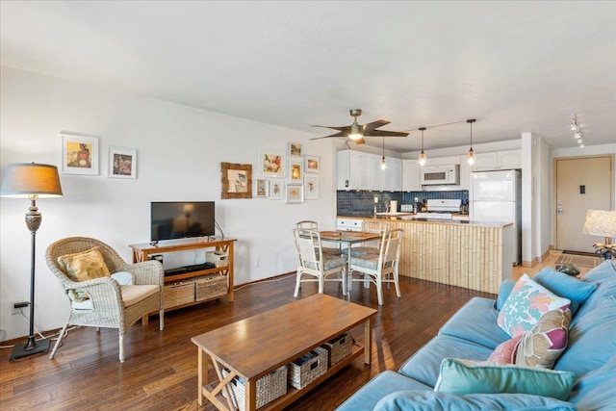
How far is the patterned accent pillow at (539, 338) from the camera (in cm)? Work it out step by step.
Edge pixels: (551, 310), (551, 368)
Actual size ≈ 25.0 cm
Size in the image = 368 − 310 = 58 px
Focal length ≈ 300 px
Distance from the camera = focal length × actual size ÷ size in the image = 300 × 25.0 ÷ 58 = 129.3 cm
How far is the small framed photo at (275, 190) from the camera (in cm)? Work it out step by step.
Edge pixels: (276, 179), (276, 199)
Actual size ≈ 32.5 cm
Size in the image = 199 − 179 = 20 px
Distance from the camera = focal length × actual size ÷ size in the image = 300 × 32.5 ÷ 20 = 487.5 cm
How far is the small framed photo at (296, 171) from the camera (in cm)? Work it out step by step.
Edge pixels: (296, 159), (295, 182)
Actual size ≈ 38.4 cm
Size in the image = √((296 − 295)² + (182 − 159)²) = 23 px
Distance from the camera = focal length × actual size ÷ size in the image = 300 × 38.4 ÷ 23 = 500.9 cm
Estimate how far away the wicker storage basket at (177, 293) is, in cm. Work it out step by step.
Edge pixels: (163, 295), (195, 295)
Actual size ≈ 33.7 cm
Size in the image = 195 − 163 = 32 px
Distance from the camera = focal length × actual size ÷ size in the image = 300 × 33.7 ÷ 32 = 315.9 cm
